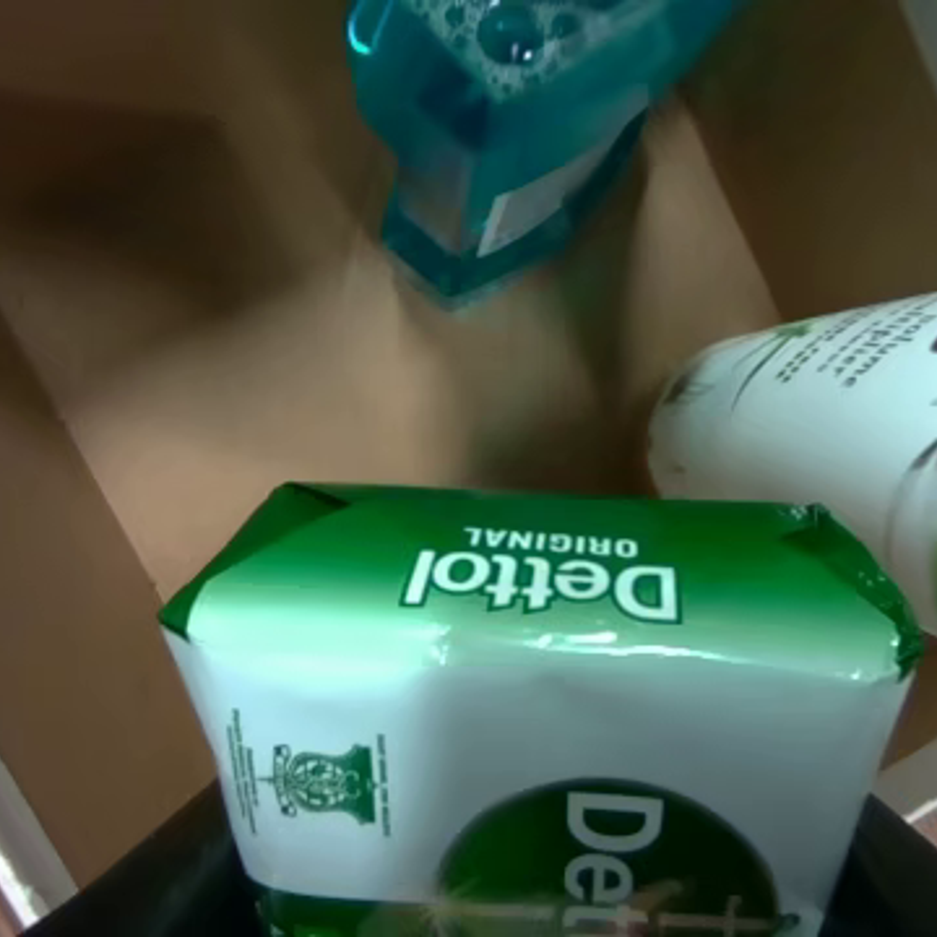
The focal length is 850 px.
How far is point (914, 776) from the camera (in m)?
0.139
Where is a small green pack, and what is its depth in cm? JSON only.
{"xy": [550, 698], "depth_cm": 5.7}
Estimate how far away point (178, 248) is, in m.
0.208
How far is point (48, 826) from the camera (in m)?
0.126
